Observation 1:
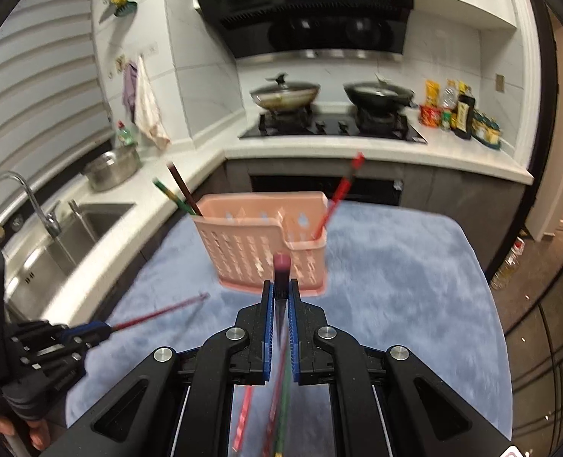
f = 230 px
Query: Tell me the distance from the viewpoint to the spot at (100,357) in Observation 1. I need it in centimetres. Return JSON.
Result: {"result_cm": 26.9}
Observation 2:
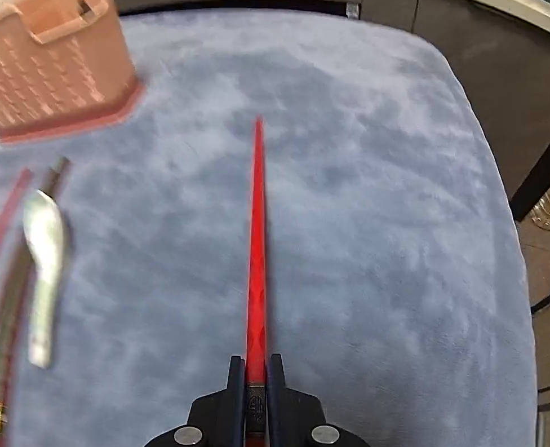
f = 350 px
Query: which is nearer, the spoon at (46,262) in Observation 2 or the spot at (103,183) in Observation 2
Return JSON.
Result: {"result": "spoon at (46,262) in Observation 2"}
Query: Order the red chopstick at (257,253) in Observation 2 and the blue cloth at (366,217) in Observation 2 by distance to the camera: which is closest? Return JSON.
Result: {"result": "red chopstick"}
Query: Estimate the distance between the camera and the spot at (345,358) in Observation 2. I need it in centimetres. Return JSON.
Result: {"result_cm": 16.3}
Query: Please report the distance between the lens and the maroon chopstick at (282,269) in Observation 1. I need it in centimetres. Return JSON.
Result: {"result_cm": 11.1}
